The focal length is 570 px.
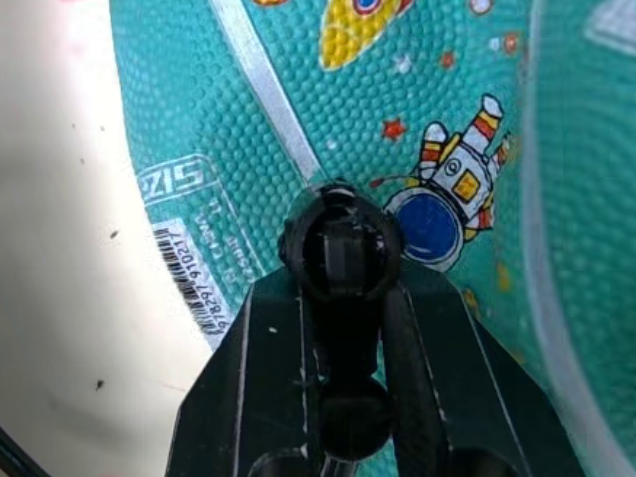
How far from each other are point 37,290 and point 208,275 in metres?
0.101

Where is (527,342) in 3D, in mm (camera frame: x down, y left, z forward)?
(17, -33, 92)

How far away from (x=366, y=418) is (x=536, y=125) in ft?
0.178

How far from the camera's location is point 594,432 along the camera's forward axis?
88 mm

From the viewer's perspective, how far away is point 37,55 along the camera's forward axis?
199 millimetres

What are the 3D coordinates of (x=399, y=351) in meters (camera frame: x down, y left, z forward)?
(0.016, -0.011, 0.081)

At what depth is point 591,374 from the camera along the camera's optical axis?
0.085 meters

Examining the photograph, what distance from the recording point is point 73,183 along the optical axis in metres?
0.194

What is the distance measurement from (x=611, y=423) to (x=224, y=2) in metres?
0.096

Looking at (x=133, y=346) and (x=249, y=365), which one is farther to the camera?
(x=133, y=346)

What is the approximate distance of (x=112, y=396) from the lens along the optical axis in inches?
7.27

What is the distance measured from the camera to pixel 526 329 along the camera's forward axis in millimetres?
92

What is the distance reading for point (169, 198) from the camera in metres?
0.115

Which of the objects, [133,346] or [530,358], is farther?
[133,346]

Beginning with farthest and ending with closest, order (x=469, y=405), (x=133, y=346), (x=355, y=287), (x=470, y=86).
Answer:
(x=133, y=346), (x=470, y=86), (x=355, y=287), (x=469, y=405)

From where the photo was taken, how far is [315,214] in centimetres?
9.1

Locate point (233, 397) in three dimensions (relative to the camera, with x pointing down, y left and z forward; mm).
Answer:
(19, 10, 66)

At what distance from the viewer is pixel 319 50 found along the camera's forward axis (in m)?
0.105

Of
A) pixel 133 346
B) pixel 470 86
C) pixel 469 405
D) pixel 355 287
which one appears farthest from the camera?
pixel 133 346

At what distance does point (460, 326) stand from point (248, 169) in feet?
0.168

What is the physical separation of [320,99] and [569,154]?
0.044 metres
